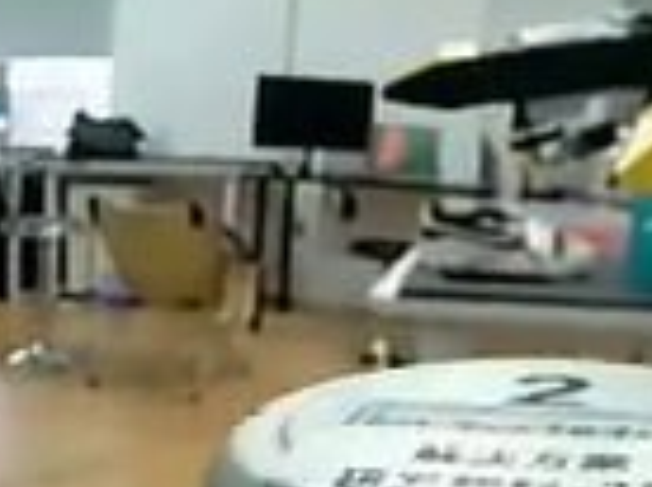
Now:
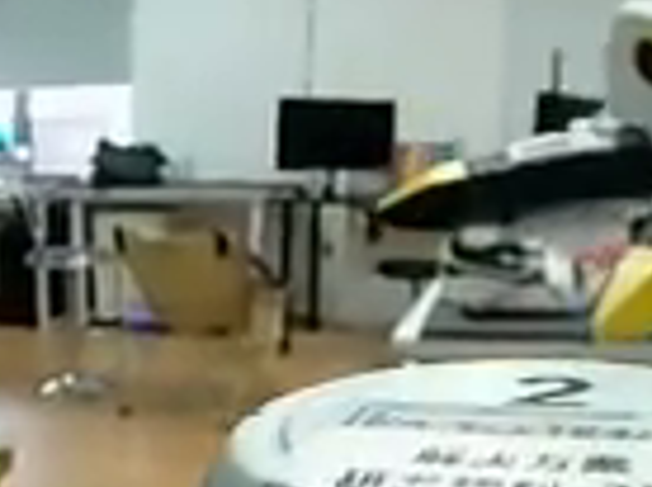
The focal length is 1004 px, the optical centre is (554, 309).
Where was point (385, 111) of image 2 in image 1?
[363, 91]
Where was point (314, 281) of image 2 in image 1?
[286, 260]
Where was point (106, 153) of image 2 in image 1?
[82, 126]
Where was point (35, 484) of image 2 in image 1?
[0, 449]
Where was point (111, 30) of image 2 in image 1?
[93, 3]
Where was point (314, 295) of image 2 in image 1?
[285, 274]
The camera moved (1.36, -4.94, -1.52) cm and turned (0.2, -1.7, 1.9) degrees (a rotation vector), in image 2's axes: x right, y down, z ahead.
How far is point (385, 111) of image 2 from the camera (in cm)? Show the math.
In image 1: (363, 91)
Lens distortion: small
With the camera's turn undone = (363, 91) rotated by (-0.2, 1.7, -1.9) degrees = (387, 102)
Disparity in y = 102 - 111 = -9 px, too small to triangulate
Estimated depth ≈ 466.8 cm
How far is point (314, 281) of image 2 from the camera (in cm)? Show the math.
In image 1: (286, 260)
Lens distortion: too large to triangulate
Estimated depth ≈ 501.4 cm
